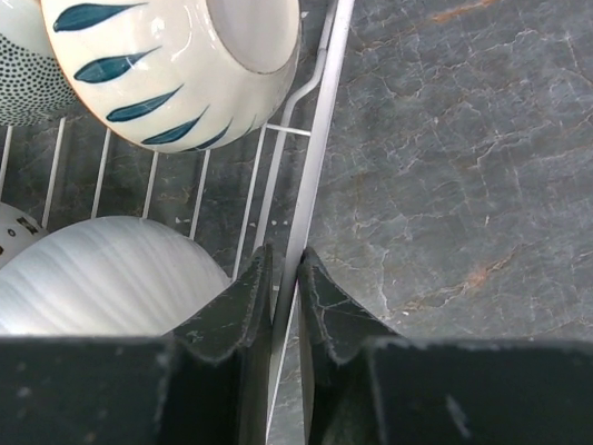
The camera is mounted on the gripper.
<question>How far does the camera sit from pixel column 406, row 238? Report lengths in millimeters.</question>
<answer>The distance between the lens and pixel column 406, row 238 is 278 mm.</answer>
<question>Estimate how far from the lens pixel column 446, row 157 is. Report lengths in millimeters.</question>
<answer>The distance from the camera to pixel column 446, row 157 comes out to 277 mm.</answer>
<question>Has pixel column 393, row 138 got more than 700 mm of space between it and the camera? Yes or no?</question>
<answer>No</answer>
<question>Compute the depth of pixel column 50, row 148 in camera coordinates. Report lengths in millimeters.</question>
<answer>In this image, the depth of pixel column 50, row 148 is roughly 268 mm.</answer>
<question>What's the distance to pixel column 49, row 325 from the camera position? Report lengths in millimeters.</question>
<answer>Along the camera's viewing axis, pixel column 49, row 325 is 136 mm out.</answer>
